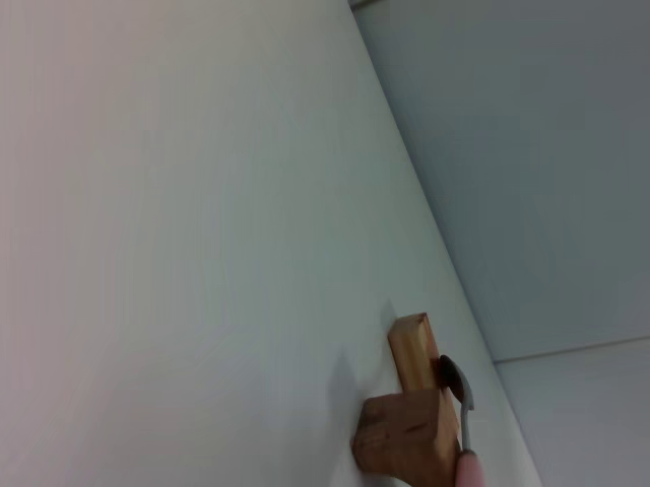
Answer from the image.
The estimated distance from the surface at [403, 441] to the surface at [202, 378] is 9 cm.
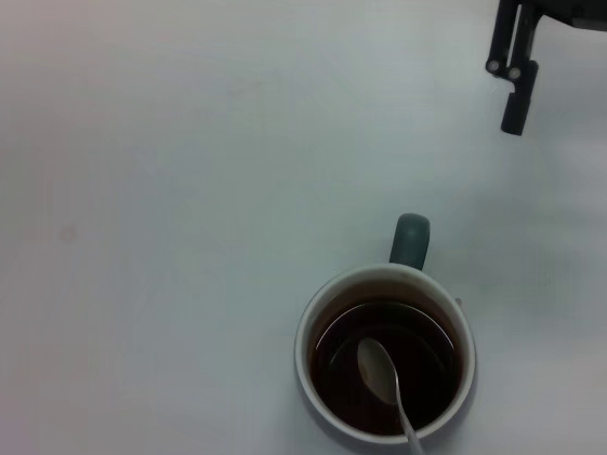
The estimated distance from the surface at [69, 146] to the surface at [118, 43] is 8 cm.
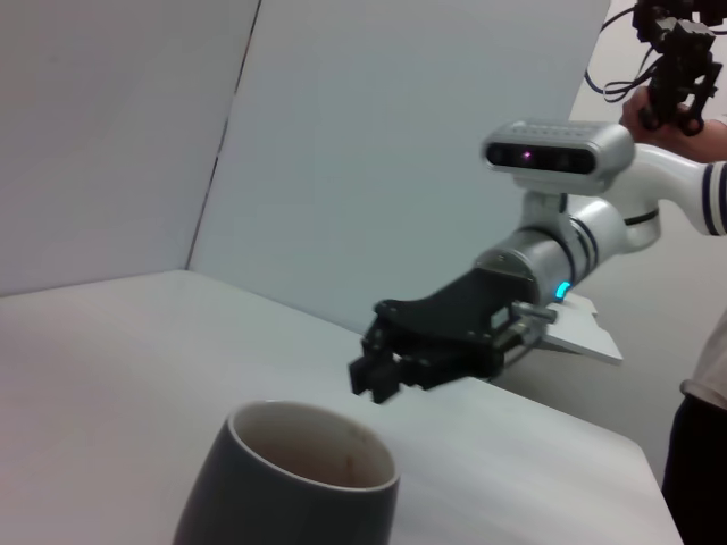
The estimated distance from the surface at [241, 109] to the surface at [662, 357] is 185 cm.
